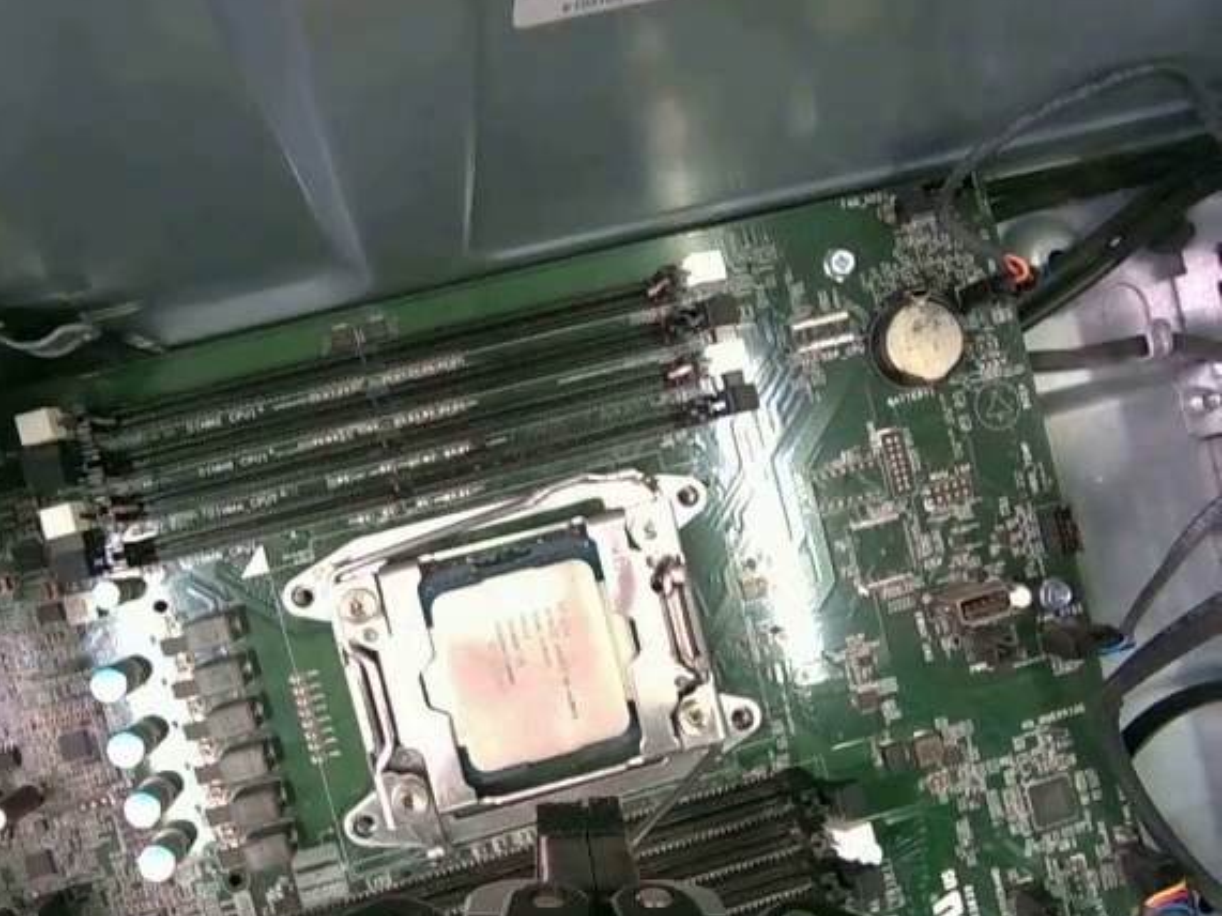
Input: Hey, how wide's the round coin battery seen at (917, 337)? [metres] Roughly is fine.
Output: 0.02 metres
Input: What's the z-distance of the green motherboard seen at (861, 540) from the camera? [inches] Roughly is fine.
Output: 8 inches
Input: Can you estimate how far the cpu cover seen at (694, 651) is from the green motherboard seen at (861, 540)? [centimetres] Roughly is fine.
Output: 5 centimetres
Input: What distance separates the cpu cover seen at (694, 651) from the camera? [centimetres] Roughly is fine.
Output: 20 centimetres
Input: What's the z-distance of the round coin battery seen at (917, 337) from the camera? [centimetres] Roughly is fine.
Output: 21 centimetres
